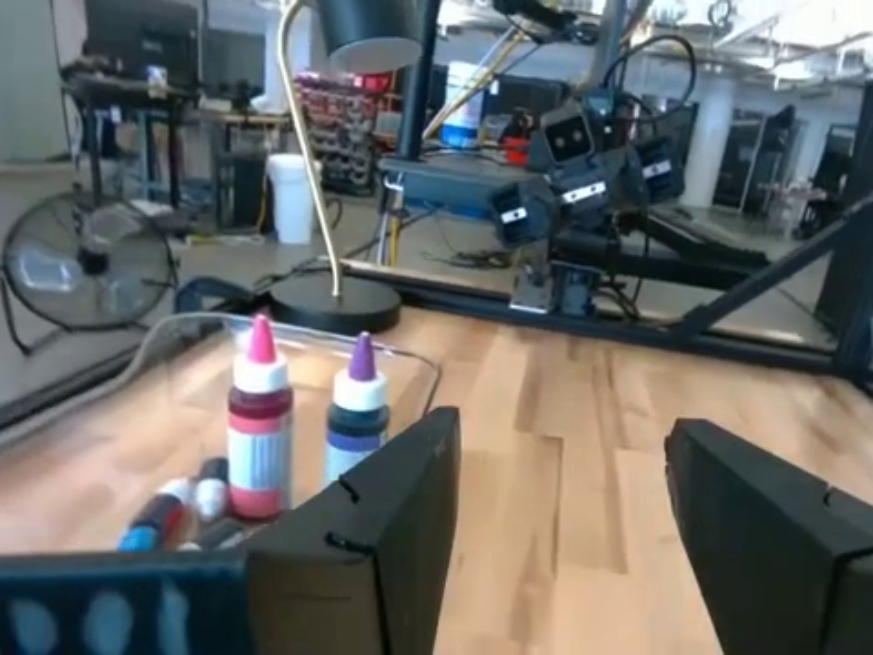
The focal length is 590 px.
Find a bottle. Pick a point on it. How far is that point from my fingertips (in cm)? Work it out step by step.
Where the fingertips would meet: at (570, 436), depth ≈ 11.0 cm
Bottle: at (259, 397), depth ≈ 32.9 cm
Ahead = object depth - fingertip depth = 32.9 - 11.0 = 21.9 cm
Right of the fingertips ≈ -15.4 cm
Down from the fingertips ≈ 1.7 cm
Distance = √(ahead² + right² + down²) = √(21.9² + (-15.4)² + 1.7²) = 26.8 cm
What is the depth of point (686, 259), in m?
1.10
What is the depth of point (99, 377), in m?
0.47
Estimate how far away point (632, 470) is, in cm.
47.7
